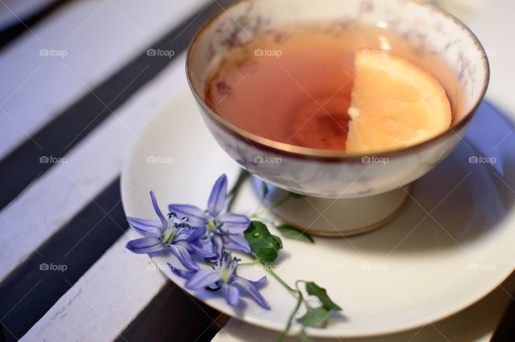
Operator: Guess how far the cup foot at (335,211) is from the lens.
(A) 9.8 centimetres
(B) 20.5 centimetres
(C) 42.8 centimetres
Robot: (B)
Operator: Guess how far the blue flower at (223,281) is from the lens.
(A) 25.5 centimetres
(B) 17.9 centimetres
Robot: (B)
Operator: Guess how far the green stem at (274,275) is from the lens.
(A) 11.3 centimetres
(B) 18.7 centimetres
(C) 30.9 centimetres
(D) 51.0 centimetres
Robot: (B)
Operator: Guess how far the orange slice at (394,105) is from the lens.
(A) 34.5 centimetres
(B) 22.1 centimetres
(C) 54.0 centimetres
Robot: (B)
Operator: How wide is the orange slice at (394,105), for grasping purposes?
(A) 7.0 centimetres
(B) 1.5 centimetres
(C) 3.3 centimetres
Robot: (C)
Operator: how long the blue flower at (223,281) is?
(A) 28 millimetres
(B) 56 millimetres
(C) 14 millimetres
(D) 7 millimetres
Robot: (A)
